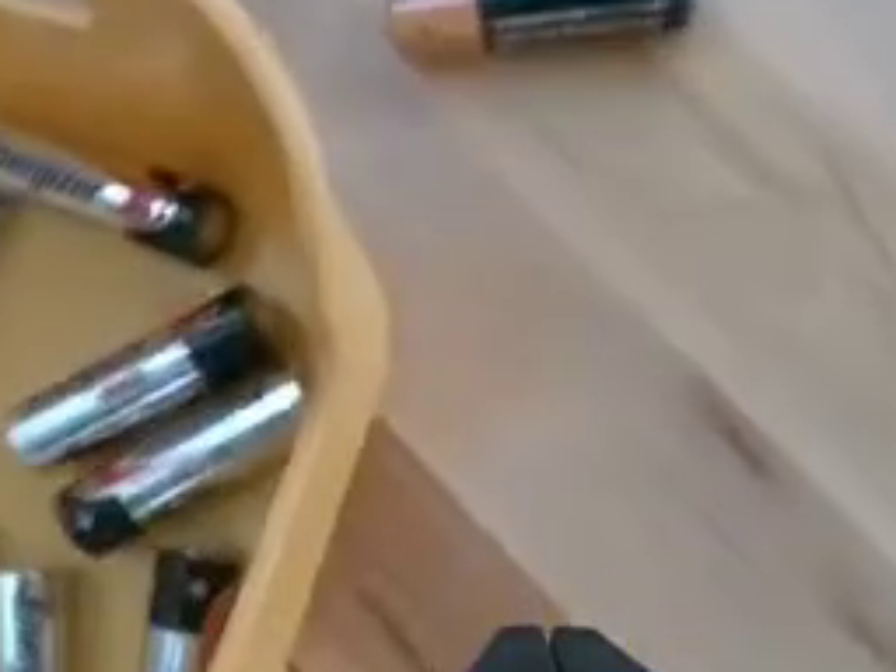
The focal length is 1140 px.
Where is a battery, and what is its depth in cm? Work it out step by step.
Pixel: (208, 344)
Endpoints: (10, 446), (258, 323)
Apparent span = √((258 - 10)² + (446 - 323)²) = 277 px
Real span ≈ 5.1 cm
Distance = focal length · real span / apparent span = 1140 · 5.1 / 277 = 21.0 cm
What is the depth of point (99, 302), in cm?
20.8
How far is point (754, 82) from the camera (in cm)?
18.5
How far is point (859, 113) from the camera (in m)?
0.181
